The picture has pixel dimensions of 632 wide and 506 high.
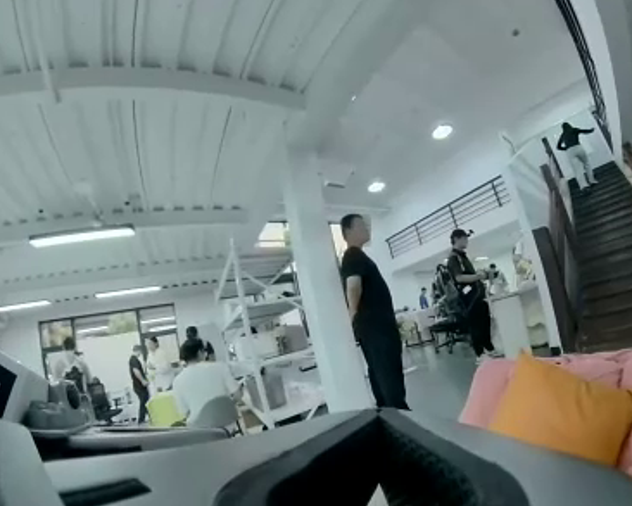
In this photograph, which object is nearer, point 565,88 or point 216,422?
point 216,422

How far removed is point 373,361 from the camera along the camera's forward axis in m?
1.693

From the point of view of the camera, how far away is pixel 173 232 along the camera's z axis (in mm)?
3933

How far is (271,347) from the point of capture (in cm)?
197.2

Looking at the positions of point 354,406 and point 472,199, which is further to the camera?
point 472,199

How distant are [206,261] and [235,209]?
6.685 feet

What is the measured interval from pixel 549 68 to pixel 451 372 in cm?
665.0

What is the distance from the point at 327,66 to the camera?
64.62 inches

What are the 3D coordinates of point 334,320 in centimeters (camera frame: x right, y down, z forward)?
(11.8, 47.3, 180.4)

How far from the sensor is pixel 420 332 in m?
4.859

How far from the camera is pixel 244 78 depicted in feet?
5.794

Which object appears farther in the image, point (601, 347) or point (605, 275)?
point (605, 275)

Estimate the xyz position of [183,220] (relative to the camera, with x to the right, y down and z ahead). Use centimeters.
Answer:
(-167.2, -42.5, 329.8)

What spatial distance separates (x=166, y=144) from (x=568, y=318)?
4058mm

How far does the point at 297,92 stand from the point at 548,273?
2744mm

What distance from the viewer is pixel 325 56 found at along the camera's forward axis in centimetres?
165.4

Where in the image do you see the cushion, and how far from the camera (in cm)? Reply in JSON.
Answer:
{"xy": [567, 411], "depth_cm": 38.0}

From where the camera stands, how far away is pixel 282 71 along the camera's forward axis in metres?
1.775
